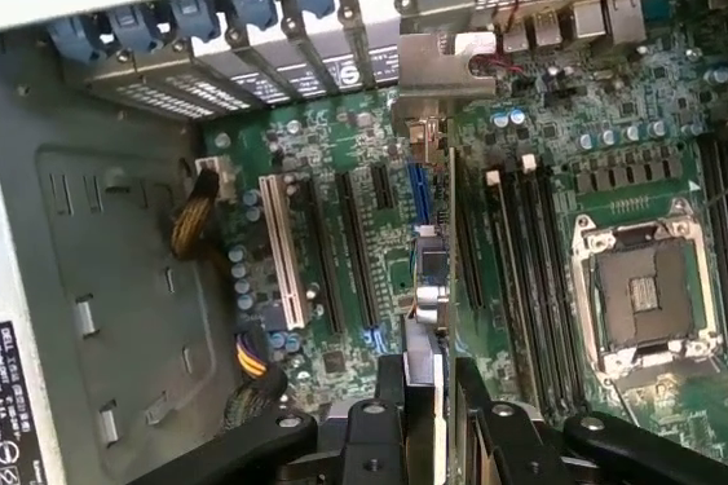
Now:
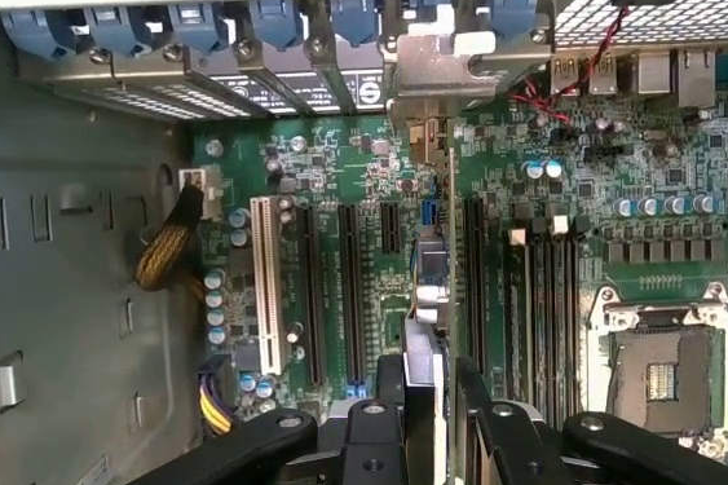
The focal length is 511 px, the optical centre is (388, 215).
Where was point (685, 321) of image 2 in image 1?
[657, 236]
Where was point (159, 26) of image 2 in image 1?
[167, 26]
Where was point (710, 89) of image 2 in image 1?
[640, 25]
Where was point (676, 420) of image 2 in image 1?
[663, 327]
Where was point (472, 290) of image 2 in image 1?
[461, 235]
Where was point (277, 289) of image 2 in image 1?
[292, 254]
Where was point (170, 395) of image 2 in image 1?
[211, 353]
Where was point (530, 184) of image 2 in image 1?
[500, 133]
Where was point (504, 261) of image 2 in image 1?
[487, 205]
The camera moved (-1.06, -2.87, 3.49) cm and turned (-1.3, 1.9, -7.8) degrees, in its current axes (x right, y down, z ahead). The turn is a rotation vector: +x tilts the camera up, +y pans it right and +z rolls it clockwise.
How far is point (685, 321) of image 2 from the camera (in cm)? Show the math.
In image 1: (657, 236)
Lens distortion: small
Without the rotation = (657, 236) rotated by (1.3, -1.9, 7.8) degrees = (631, 259)
Shift in y = 259 − 321 = -62 px
Pixels from centre = 259 − 215 = 44 px
Depth = (focal length × move down − pixels from centre × move ahead) ÷ shift = (511 × (-2.87) − 44 × 3.49) ÷ (-62) = (-1466.57 − 153.56) ÷ (-62) = -1620.13 ÷ (-62) = 26.1 cm
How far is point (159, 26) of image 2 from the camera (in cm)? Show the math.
In image 1: (167, 26)
Lens distortion: small
Without the rotation = (167, 26) rotated by (1.3, -1.9, 7.8) degrees = (174, -20)
Shift in y = -20 − 26 = -46 px
Pixels from centre = -20 − 215 = -235 px
Depth = (focal length × move down − pixels from centre × move ahead) ÷ shift = (511 × (-2.87) − (-235) × 3.49) ÷ (-46) = (-1466.57 − (-820.15)) ÷ (-46) = -646.42 ÷ (-46) = 14.1 cm
